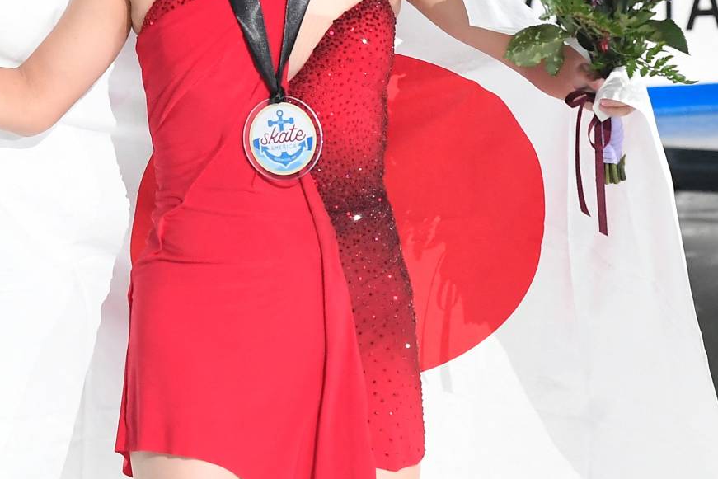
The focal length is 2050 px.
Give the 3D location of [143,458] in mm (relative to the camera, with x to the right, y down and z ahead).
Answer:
(-287, 291, 2737)

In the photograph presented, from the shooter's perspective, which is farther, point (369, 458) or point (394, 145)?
point (394, 145)

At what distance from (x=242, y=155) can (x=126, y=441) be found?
0.45m

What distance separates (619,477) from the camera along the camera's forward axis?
3437mm

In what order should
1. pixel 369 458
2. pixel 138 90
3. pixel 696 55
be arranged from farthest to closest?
pixel 696 55, pixel 138 90, pixel 369 458

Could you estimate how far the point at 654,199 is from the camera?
3.21 metres

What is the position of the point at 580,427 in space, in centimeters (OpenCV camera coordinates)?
(37, 31, 345)

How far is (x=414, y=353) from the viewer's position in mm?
2877

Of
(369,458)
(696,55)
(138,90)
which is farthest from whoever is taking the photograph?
(696,55)

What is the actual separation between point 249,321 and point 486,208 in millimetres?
741

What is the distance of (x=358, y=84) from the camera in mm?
2786

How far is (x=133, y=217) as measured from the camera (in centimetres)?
333

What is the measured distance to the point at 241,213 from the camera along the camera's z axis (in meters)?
2.72

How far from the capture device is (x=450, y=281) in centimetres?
336

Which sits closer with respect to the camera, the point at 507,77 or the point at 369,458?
the point at 369,458

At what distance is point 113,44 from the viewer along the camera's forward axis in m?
2.93

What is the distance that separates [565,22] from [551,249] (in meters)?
0.55

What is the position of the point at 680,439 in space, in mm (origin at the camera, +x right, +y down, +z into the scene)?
(519, 322, 3343)

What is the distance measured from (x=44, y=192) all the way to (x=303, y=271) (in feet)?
2.40

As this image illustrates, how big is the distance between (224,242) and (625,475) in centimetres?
102

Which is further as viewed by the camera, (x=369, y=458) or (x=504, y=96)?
(x=504, y=96)

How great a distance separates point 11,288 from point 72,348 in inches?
5.5

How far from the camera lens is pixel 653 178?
320cm
